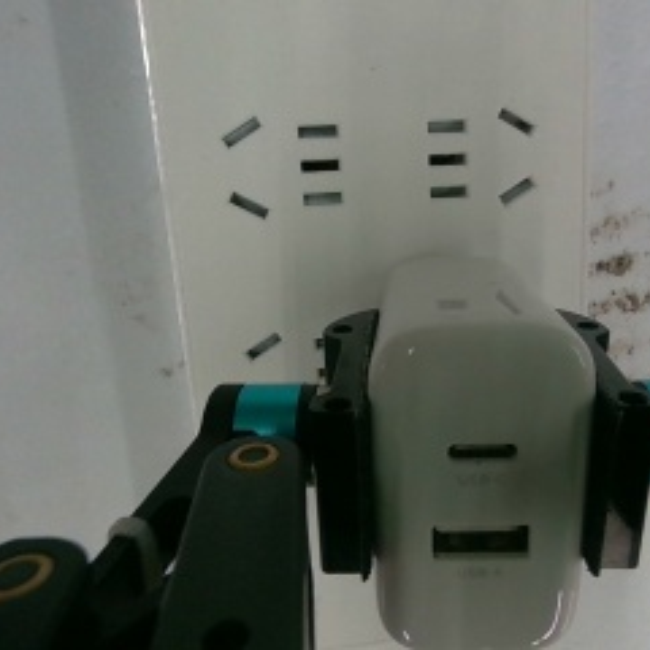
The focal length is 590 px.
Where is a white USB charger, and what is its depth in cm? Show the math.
Location: (480, 475)
Endpoints: (375, 453), (589, 453)
Size in pixels = 589 − 375 = 214 px
Real size ≈ 2.8 cm
Distance = focal length × real size / size in pixels = 590 × 2.8 / 214 = 7.7 cm
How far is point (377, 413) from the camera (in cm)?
7.6
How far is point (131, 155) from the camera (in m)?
0.136
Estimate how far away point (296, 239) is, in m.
0.118
